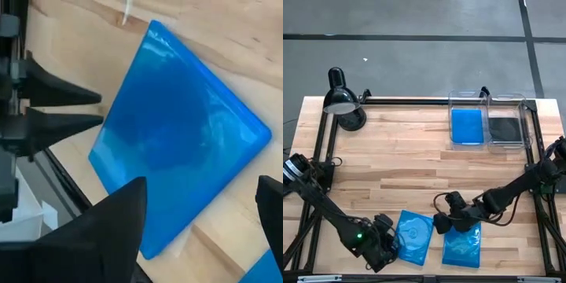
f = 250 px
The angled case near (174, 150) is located 10.6 cm from the end effector's fingertips.
